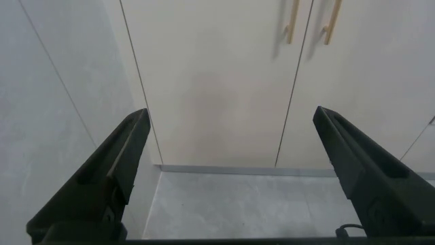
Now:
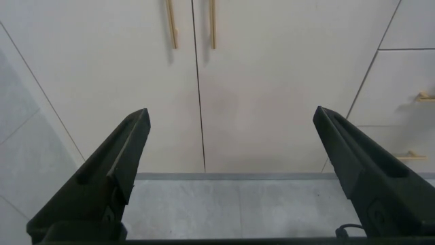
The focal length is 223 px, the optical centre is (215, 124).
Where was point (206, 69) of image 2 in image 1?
[307, 66]
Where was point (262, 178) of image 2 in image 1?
[321, 175]
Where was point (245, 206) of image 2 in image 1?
[311, 201]
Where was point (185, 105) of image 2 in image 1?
[277, 100]
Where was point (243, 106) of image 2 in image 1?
[331, 103]
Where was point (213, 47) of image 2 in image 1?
[323, 46]
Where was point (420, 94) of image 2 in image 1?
out of view
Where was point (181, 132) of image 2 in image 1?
[264, 127]
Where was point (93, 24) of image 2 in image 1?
[214, 21]
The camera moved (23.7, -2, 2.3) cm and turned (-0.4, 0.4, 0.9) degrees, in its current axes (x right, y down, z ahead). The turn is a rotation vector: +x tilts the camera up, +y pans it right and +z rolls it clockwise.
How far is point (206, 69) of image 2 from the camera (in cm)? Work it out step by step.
Match in image 1: (307, 66)
Lens distortion: small
With the camera's turn undone = (307, 66) rotated by (0.4, -0.4, -0.9) degrees = (304, 63)
Parallax in x = 304 - 206 = 98 px
Pixels from centre = 304 - 215 = 89 px
Depth = (focal length × move right - pixels from centre × move ahead) / parallax = (223 × 23.7 - 89 × 2.3) / 98 = (5285.1 - 204.7) / 98 = 5080.4 / 98 = 51.8 cm
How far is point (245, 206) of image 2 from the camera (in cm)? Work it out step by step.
Match in image 1: (311, 201)
Lens distortion: small
With the camera's turn undone = (311, 201) rotated by (0.4, -0.4, -0.9) degrees = (310, 198)
Parallax in x = 310 - 245 = 65 px
Pixels from centre = 310 - 215 = 95 px
Depth = (focal length × move right - pixels from centre × move ahead) / parallax = (223 × 23.7 - 95 × 2.3) / 65 = (5285.1 - 218.5) / 65 = 5066.6 / 65 = 77.9 cm
